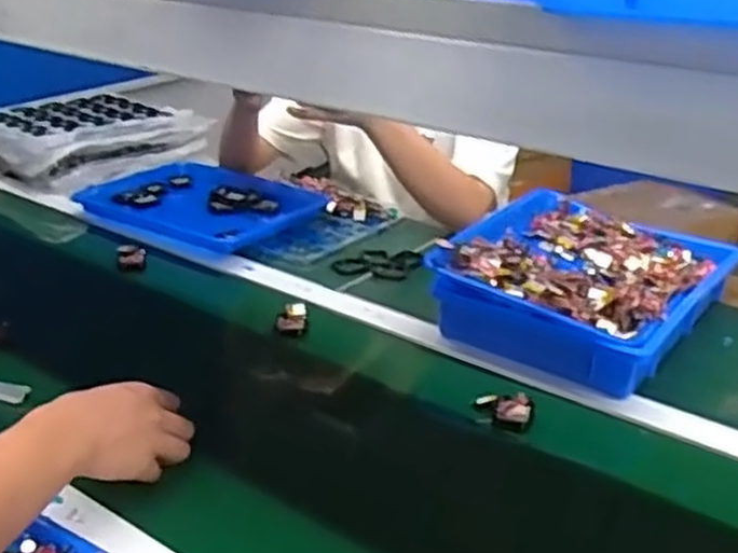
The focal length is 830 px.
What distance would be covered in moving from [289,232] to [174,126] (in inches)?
15.63

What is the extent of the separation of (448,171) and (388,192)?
0.244 metres

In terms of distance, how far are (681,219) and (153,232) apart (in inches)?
69.79

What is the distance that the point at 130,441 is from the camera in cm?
62.8

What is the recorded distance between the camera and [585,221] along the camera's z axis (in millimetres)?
1040

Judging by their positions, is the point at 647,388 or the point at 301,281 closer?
the point at 647,388

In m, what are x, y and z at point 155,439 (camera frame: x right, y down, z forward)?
(-0.170, 0.130, 0.652)

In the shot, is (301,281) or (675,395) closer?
(675,395)

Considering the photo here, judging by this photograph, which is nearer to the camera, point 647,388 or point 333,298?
point 647,388

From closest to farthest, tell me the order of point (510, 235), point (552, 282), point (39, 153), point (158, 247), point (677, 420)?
point (677, 420) < point (552, 282) < point (510, 235) < point (158, 247) < point (39, 153)

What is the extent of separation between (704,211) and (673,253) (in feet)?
4.990

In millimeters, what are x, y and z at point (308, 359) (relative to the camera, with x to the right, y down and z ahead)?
(-91, 124, 1232)

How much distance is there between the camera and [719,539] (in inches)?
35.90

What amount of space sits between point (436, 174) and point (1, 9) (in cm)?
67.1

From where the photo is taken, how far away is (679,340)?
91.6 cm

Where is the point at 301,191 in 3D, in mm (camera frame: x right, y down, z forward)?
(-99, -125, 1225)

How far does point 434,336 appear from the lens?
0.931 metres

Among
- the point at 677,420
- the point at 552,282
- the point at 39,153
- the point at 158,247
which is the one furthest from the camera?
the point at 39,153

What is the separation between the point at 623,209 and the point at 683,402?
5.795ft

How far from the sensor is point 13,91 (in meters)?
1.480

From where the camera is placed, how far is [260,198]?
1199mm

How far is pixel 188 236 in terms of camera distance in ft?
3.625

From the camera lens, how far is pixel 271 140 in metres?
1.330
